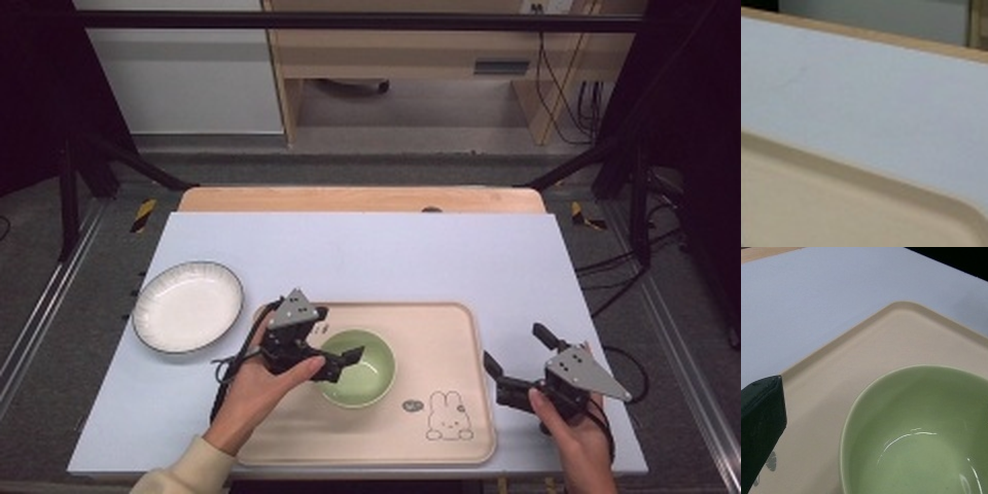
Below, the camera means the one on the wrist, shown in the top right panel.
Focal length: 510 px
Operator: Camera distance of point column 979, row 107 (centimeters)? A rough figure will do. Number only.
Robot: 38
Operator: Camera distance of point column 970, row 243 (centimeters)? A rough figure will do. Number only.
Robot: 23
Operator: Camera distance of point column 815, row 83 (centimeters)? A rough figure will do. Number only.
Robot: 43
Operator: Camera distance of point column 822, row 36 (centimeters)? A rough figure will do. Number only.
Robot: 54
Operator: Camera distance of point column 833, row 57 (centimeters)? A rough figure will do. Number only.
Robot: 48
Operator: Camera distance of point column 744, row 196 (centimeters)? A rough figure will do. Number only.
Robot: 28
